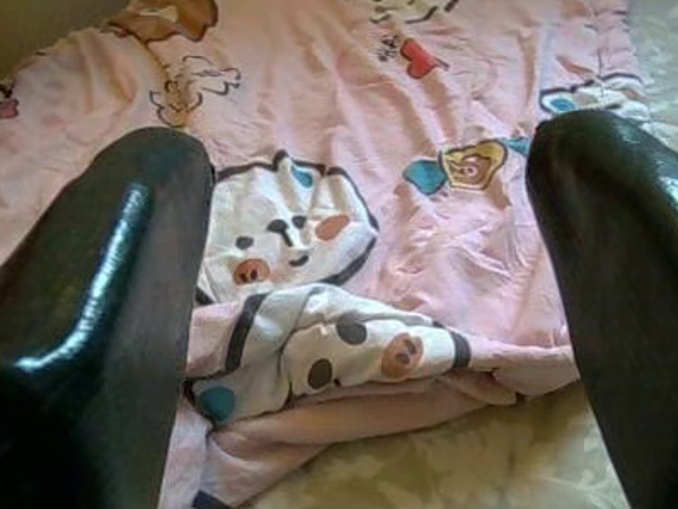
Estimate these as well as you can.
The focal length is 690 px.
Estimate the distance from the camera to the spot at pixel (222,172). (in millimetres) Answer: 645 mm
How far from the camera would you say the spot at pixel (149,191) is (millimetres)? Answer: 74 mm
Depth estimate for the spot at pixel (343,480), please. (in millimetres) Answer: 445 mm
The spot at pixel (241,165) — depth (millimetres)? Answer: 653 mm
